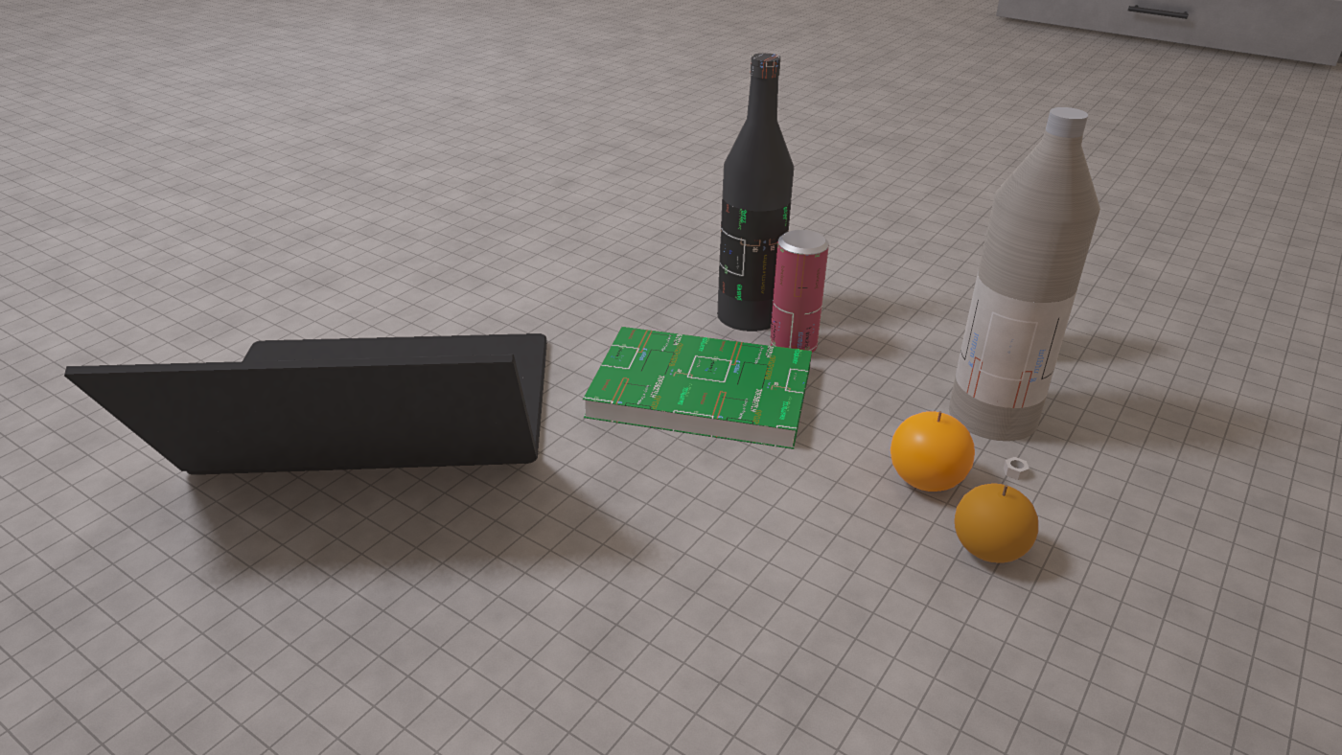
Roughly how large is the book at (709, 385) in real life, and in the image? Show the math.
Actual span ≈ 21.2 cm
Edge pixels: (598, 369), (802, 400)
Apparent span = √((802 − 598)² + (400 − 369)²) = 206 px
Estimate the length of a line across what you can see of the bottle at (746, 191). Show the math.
Actual span ≈ 7.4 cm
Edge pixels: (722, 189), (791, 195)
Apparent span = √((791 − 722)² + (195 − 189)²) = 69 px
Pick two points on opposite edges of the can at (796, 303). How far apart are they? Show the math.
Actual span ≈ 12.8 cm
Edge pixels: (791, 347), (805, 230)
Apparent span = √((805 − 791)² + (347 − 230)²) = 118 px
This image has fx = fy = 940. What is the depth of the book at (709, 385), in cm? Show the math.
Depth = focal length × actual span / apparent span = 940 × 21.2 / 206 = 96.7 cm
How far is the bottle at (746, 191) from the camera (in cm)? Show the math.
Depth = focal length × actual span / apparent span = 940 × 7.4 / 69 = 100.8 cm
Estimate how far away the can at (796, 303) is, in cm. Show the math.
Depth = focal length × actual span / apparent span = 940 × 12.8 / 118 = 102.0 cm
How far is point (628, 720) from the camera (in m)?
0.649
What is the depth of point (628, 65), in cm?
197.1
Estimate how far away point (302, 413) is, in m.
0.755
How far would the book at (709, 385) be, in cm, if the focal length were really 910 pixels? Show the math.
Depth = focal length × actual span / apparent span = 910 × 21.2 / 206 = 93.7 cm
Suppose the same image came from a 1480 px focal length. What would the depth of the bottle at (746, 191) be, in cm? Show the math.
Depth = focal length × actual span / apparent span = 1480 × 7.4 / 69 = 158.7 cm
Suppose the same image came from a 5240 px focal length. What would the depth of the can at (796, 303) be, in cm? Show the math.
Depth = focal length × actual span / apparent span = 5240 × 12.8 / 118 = 568.4 cm
